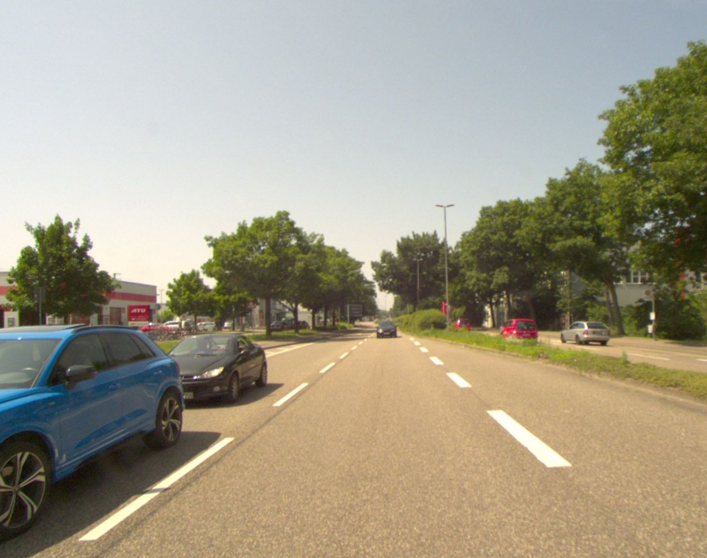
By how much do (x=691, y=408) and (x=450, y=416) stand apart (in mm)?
4029

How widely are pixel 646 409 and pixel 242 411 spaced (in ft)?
24.0

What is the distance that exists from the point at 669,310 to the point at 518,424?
37.8 metres

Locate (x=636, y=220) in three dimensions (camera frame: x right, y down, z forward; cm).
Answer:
(1446, -295, 2479)

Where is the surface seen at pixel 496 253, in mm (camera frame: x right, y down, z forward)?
(16736, -2885, 57568)

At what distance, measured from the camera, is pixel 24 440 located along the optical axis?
407 centimetres

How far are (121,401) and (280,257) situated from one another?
3569 cm

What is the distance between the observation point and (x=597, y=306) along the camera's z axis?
188 feet

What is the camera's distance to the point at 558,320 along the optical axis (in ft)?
235

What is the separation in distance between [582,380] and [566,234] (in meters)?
34.3

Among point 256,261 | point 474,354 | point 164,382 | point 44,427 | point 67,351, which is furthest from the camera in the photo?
point 256,261

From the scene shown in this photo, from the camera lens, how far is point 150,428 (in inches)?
238

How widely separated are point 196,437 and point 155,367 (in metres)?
1.60

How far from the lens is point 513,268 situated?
193 feet

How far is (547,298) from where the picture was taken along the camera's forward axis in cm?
6101

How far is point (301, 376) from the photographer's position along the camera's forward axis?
1564 centimetres

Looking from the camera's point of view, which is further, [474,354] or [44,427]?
[474,354]

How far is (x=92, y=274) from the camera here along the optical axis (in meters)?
35.1

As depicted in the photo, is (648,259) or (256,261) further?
(256,261)

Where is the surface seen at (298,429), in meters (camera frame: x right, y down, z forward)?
(-0.81, 2.36, 7.77)

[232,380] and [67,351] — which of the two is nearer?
[67,351]

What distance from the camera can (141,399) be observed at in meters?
5.93

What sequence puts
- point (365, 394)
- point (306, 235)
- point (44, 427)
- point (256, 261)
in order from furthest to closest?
point (306, 235) → point (256, 261) → point (365, 394) → point (44, 427)
